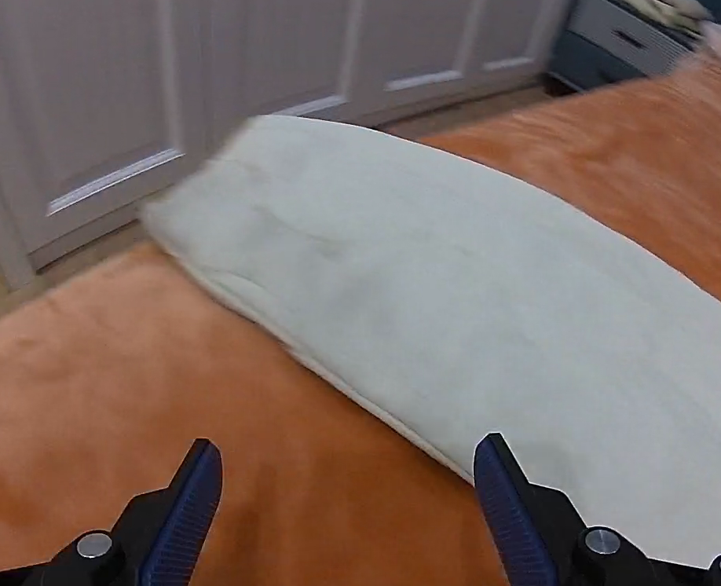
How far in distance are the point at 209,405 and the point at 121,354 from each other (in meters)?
0.043

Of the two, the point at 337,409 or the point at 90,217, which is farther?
the point at 90,217

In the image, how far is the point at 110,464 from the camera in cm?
14.3

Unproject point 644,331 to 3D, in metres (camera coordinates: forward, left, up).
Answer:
(0.203, -0.136, -0.017)

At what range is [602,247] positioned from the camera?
0.770ft

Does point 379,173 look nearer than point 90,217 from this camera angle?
Yes

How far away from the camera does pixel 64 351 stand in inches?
6.65

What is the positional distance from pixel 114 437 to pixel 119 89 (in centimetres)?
68.6

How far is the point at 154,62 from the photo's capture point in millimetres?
657

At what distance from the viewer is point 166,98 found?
72.4 cm

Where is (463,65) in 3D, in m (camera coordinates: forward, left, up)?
(1.214, -0.285, 0.629)

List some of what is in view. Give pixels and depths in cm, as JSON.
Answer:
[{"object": "nightstand", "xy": [621, 34], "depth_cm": 121.5}]

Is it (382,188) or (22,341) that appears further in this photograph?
(382,188)

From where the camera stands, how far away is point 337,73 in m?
0.953

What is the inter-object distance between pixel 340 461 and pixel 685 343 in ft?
0.587

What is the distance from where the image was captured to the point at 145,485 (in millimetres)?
141

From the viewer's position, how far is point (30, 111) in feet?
1.822

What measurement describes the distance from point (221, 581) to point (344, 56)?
99.5 cm
